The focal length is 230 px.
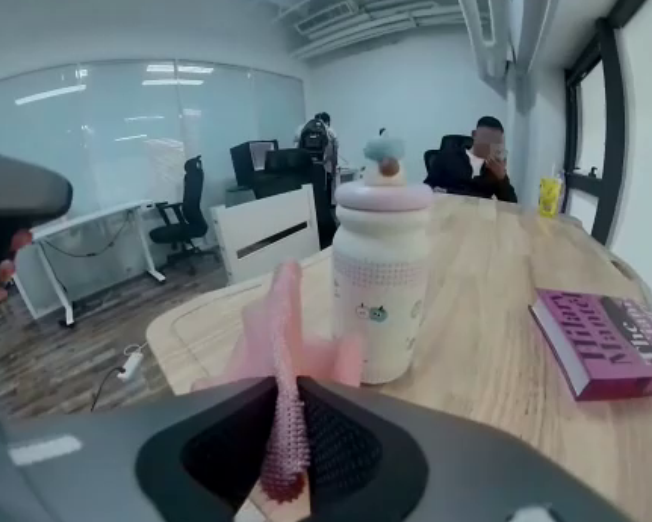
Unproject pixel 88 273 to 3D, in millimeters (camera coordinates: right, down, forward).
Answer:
(-2293, 110, 1502)

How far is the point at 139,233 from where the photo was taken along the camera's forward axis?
1785mm

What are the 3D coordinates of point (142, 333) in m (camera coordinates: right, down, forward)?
(-1.235, 0.504, 1.206)

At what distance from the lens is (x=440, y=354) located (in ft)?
0.728

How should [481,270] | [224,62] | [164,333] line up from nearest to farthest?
[164,333], [481,270], [224,62]

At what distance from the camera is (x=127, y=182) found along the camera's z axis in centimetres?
174.9

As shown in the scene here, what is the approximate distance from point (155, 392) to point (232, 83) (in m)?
3.445

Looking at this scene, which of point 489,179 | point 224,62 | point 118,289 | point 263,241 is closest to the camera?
point 263,241

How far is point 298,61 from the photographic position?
10.258 ft

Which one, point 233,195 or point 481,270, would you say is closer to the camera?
point 481,270

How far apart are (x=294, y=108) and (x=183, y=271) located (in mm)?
3120

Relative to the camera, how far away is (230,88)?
241.7cm

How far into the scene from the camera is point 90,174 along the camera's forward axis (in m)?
1.417

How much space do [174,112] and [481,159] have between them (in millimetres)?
2956

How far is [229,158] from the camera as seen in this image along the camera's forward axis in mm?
2674

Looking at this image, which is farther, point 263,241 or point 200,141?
point 200,141

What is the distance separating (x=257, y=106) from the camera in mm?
2816

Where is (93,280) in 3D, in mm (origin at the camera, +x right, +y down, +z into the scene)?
(-2283, 190, 1548)

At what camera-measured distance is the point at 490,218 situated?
70.7 centimetres

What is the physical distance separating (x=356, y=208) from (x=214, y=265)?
2.349 metres

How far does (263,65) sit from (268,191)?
2.761 meters

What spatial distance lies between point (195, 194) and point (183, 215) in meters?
0.271

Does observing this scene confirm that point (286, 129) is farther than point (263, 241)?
Yes
